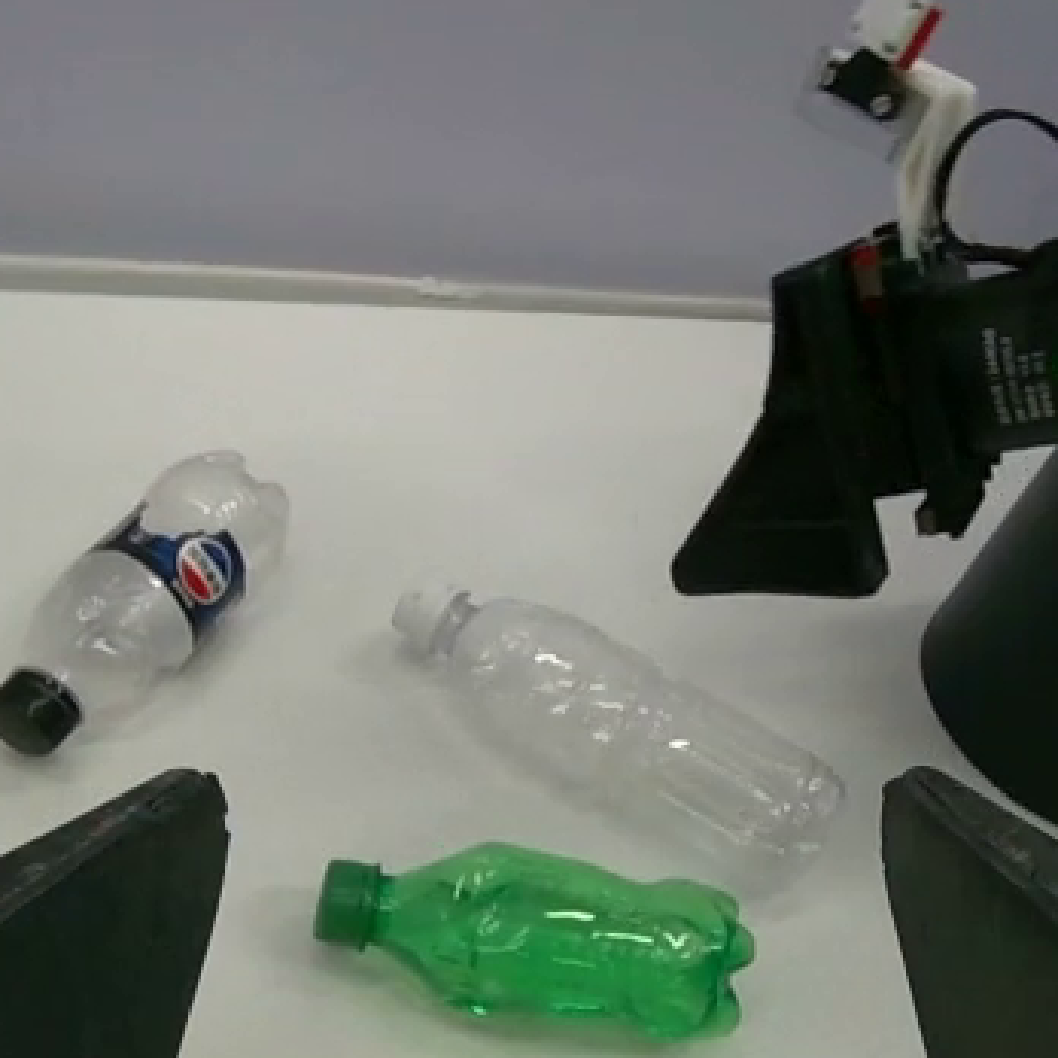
20 millimetres wide hole, the bottle at column 135, row 606 pass or not
Answer in JSON. Answer: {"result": false}
Please tell me how long the bottle at column 135, row 606 is. Report lengths in millimetres. Answer in JSON. Answer: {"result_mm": 150}
Quick check: width of the cap at column 31, row 712, in millimetres? Answer in JSON. Answer: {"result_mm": 29}
